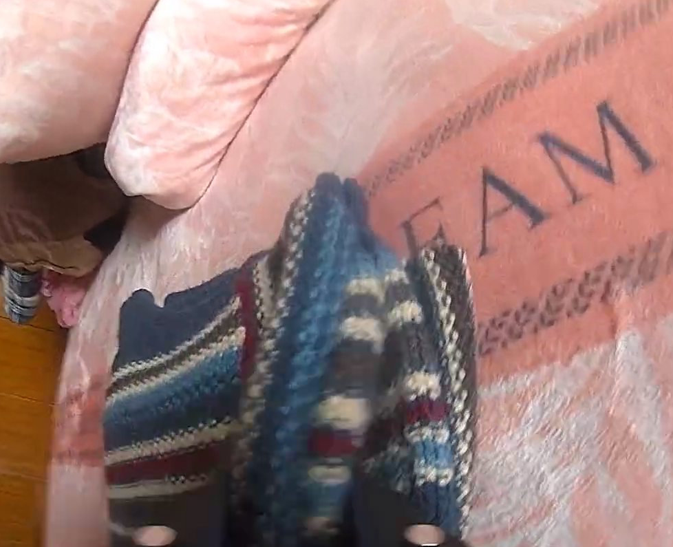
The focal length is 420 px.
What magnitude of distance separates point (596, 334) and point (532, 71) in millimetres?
133

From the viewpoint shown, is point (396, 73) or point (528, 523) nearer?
point (528, 523)

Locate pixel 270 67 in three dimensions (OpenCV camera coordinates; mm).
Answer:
(-64, -224, 412)

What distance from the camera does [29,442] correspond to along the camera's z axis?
1.543 metres

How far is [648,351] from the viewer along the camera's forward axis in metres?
0.104

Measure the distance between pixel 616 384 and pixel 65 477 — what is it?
76.1 centimetres

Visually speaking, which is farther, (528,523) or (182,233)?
(182,233)

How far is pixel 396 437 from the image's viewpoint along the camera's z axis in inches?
4.65

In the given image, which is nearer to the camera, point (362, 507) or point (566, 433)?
point (362, 507)

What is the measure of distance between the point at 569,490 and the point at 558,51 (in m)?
0.191

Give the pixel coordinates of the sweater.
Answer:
(326, 372)

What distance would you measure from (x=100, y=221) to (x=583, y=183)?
0.822m

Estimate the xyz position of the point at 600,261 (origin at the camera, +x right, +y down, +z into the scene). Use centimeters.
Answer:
(9.2, -0.8, 12.6)

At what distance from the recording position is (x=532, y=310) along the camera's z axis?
0.458ft

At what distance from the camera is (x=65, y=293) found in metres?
0.936

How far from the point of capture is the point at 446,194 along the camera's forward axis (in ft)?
0.626

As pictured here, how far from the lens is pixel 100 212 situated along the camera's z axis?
0.740 metres

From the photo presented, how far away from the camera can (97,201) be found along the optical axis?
0.737 m
